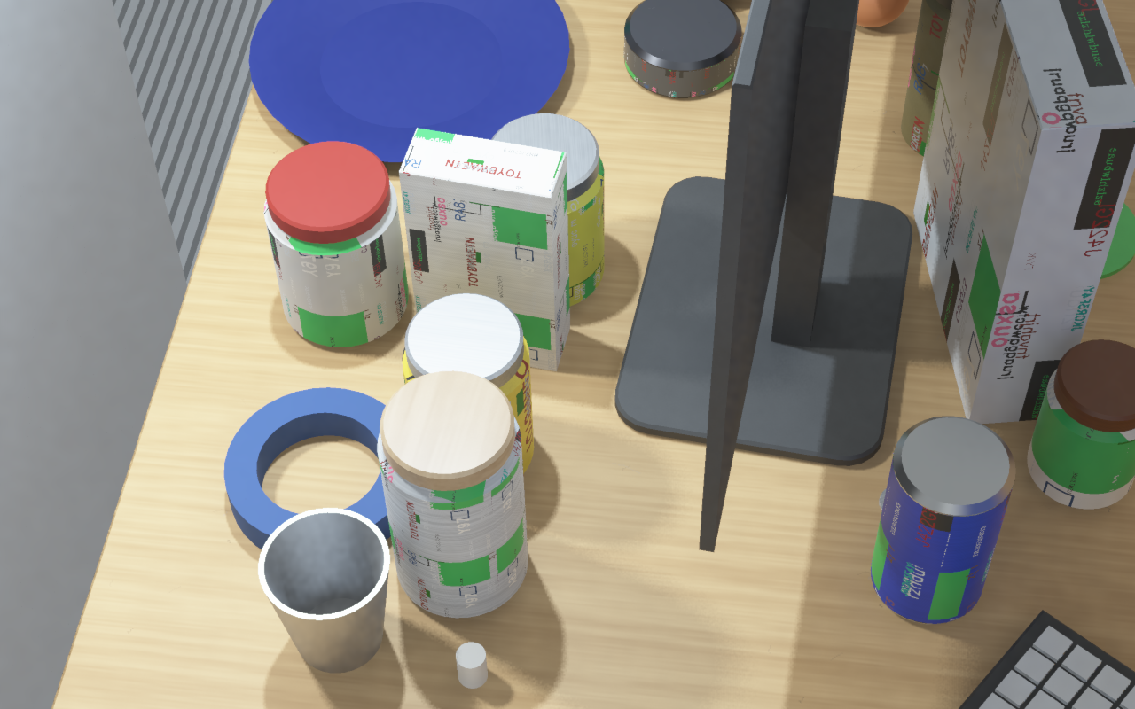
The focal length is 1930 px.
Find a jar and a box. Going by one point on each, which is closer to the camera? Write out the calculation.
Jar: at (454, 493), depth ≈ 102.6 cm
Box: at (491, 230), depth ≈ 114.5 cm
Depths: 102.6 < 114.5
Closer: jar
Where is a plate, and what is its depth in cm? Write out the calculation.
Pixel: (405, 67)
Edges: (252, 81), (559, 81)
Size in the image = 559 - 252 = 307 px
True size ≈ 22.1 cm
Depth = focal length * true size / size in the image = 1930 * 22.1 / 307 = 138.9 cm
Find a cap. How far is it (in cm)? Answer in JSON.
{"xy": [472, 665], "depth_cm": 108.1}
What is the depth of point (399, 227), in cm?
121.6
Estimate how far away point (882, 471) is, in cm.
118.7
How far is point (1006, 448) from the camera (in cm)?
104.9
